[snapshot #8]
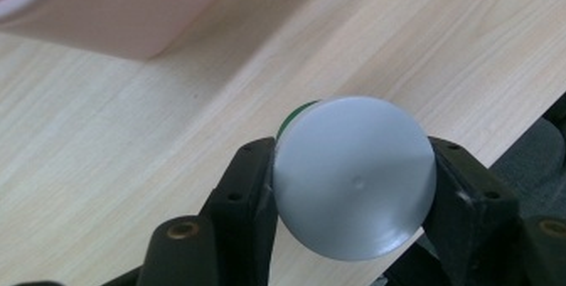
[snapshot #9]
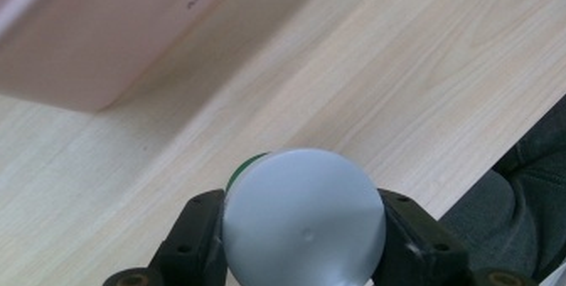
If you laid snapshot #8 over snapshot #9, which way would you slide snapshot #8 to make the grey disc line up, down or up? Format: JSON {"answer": "down"}
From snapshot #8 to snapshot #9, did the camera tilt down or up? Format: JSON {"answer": "up"}
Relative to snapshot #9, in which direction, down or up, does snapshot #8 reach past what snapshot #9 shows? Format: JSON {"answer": "down"}
